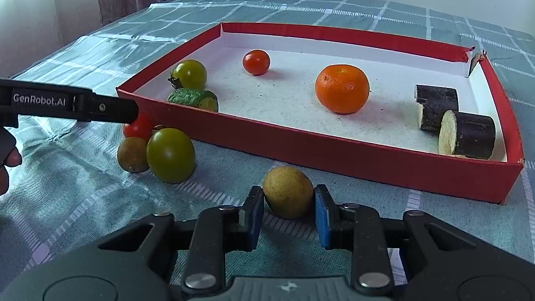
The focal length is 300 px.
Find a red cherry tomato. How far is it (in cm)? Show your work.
Pixel: (256, 62)
Edges: (247, 72), (266, 53)
Size in the image = sqrt((266 - 247)^2 + (72 - 53)^2) = 27 px
True size ≈ 2.8 cm
Depth = focal length * true size / size in the image = 300 * 2.8 / 27 = 31.1 cm
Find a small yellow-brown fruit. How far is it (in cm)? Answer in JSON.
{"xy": [288, 191], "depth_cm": 13.5}
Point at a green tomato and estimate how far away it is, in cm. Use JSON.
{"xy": [189, 74], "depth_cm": 26.3}
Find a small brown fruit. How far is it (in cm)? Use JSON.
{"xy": [132, 153], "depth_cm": 18.6}
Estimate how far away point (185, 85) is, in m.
0.26
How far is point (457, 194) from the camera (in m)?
0.16
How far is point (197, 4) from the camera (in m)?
0.62
